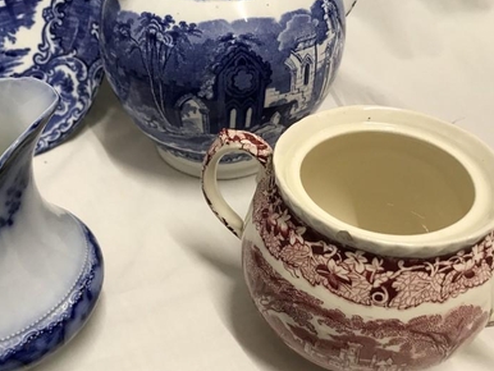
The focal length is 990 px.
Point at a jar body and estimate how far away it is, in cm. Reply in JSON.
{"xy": [365, 293], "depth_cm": 45.1}
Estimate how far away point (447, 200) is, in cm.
52.0
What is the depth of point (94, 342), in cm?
55.4
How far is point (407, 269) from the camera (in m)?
0.445
